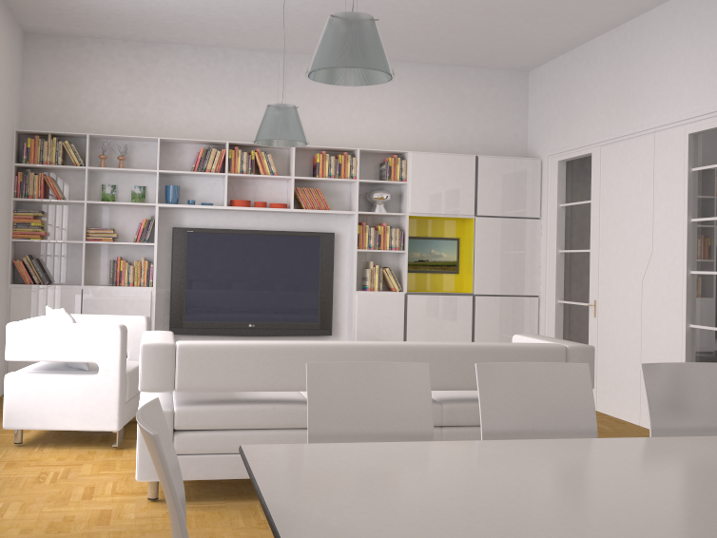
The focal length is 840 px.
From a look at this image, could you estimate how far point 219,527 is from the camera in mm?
4132

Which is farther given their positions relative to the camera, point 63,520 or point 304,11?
point 304,11

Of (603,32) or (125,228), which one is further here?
(125,228)

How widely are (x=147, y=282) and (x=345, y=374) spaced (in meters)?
5.43

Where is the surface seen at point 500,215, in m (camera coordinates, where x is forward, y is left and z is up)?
(8.96, -1.50, 0.57)

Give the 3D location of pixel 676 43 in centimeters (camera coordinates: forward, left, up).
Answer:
(674, -254, 180)

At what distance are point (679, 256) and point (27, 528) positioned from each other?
5056 millimetres

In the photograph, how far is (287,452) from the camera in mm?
2555

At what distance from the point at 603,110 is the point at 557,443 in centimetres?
565

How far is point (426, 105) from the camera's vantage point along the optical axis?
9156 mm

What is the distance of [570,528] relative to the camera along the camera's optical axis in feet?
6.26

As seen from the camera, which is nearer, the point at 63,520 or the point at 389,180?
the point at 63,520

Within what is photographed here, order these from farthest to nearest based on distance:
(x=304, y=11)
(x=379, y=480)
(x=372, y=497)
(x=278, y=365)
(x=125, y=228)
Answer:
(x=125, y=228), (x=304, y=11), (x=278, y=365), (x=379, y=480), (x=372, y=497)

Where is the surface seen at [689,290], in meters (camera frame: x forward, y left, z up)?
(6.59, -2.56, -0.16)

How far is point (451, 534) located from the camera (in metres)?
1.83

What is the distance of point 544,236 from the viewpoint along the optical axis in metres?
8.99

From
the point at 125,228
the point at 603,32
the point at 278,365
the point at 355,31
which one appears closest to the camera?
the point at 355,31

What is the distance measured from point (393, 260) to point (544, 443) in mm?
6226

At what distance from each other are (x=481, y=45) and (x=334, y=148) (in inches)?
70.7

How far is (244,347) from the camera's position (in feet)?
14.9

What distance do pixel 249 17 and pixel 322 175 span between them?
181 cm

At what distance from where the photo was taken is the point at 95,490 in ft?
15.4

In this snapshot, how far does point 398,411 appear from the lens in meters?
3.16
